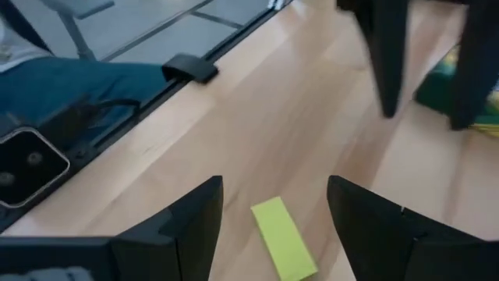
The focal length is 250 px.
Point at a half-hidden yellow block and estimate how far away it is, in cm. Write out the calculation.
Pixel: (290, 254)
Opposite edges: (267, 247), (299, 233)
Size in the image = sqrt((299 - 267)^2 + (247 - 233)^2) = 35 px
True size: about 2.0 cm
Distance from the camera = focal length * true size / size in the image = 250 * 2.0 / 35 = 14.3 cm
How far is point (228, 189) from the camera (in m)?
0.169
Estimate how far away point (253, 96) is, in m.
0.225
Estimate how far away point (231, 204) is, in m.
0.162
